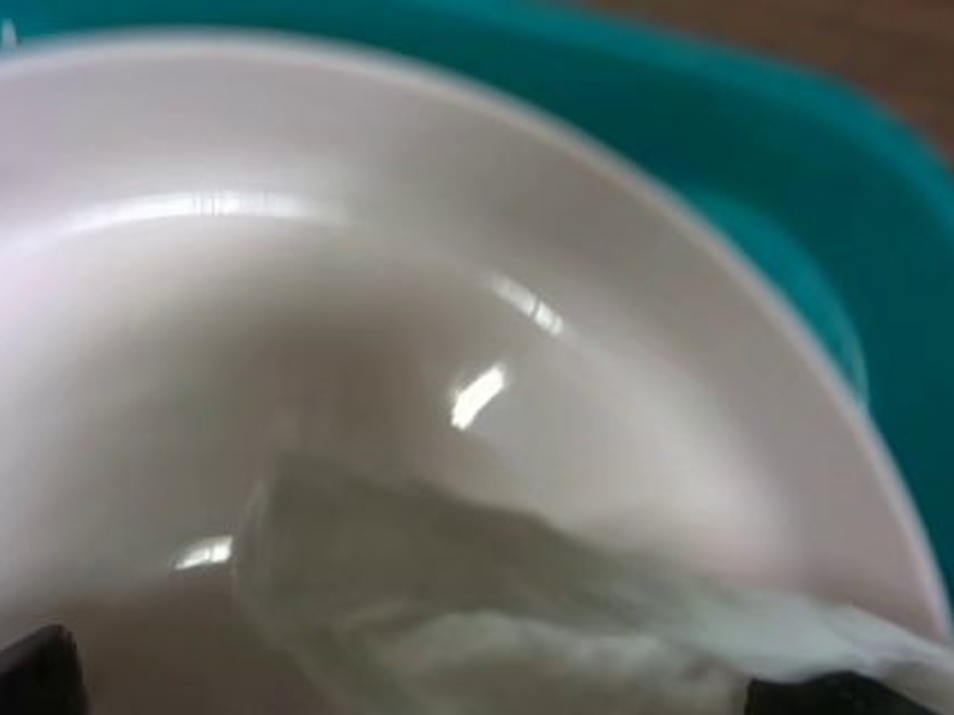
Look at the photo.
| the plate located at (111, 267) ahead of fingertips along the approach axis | 2 cm. |
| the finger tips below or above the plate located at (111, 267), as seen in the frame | Below. |
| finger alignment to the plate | Left by 4 cm, up by 5 cm. |
